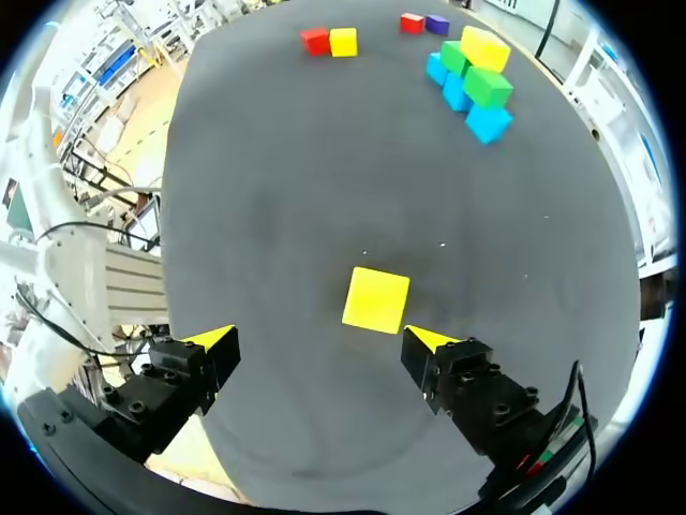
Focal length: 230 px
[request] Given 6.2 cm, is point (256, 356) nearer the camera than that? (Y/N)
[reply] N
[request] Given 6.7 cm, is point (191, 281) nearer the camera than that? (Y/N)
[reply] N
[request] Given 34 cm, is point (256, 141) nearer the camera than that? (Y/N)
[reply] Y
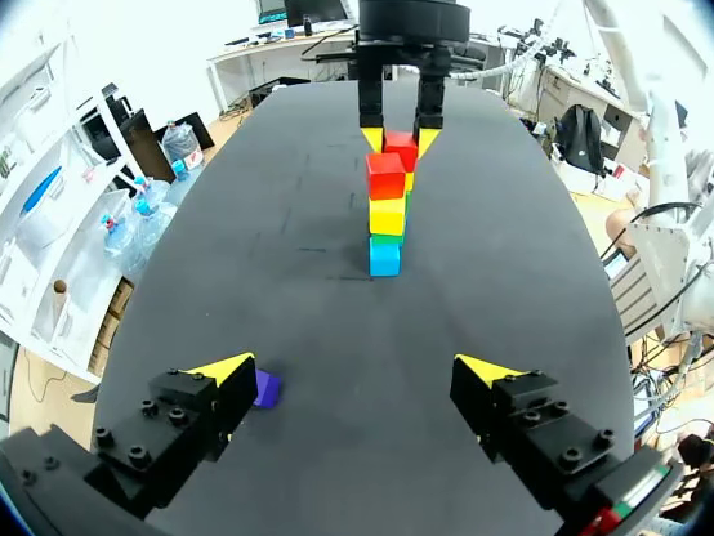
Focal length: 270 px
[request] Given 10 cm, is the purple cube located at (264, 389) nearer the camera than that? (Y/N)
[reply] N
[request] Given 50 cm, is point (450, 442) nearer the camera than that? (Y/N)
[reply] Y
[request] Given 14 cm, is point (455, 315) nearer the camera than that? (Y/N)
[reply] N
